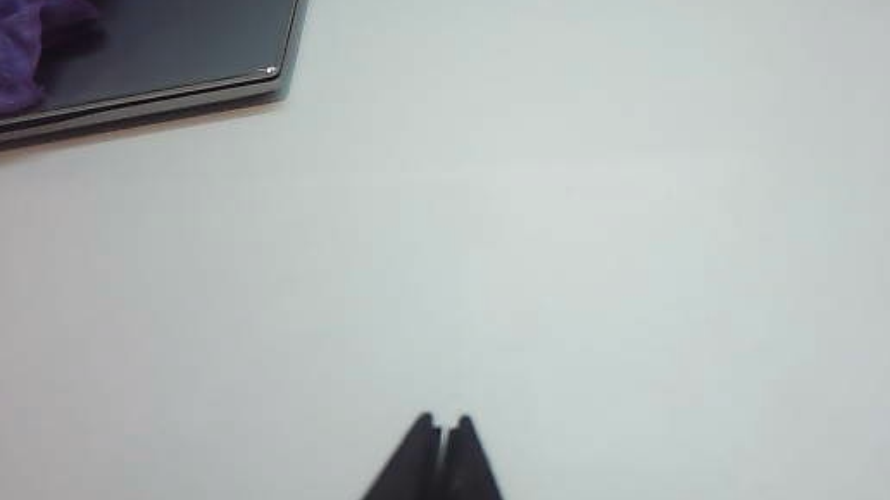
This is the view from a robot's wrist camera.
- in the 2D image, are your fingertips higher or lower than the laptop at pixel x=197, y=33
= lower
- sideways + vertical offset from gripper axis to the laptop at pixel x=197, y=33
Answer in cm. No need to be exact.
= 19 to the left; 11 down
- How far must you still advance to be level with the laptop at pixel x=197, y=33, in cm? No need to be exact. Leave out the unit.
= 36
